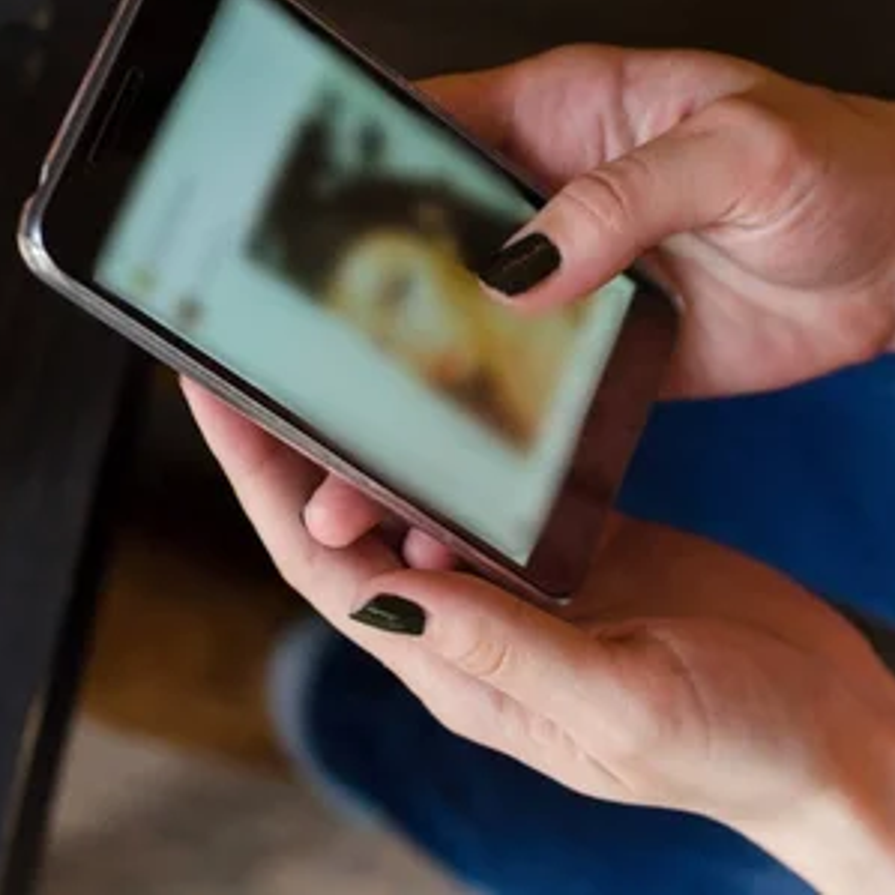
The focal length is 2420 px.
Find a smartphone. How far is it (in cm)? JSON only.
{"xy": [336, 270], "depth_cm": 47.1}
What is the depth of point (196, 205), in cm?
45.6
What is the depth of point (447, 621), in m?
0.46
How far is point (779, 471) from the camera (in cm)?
59.0
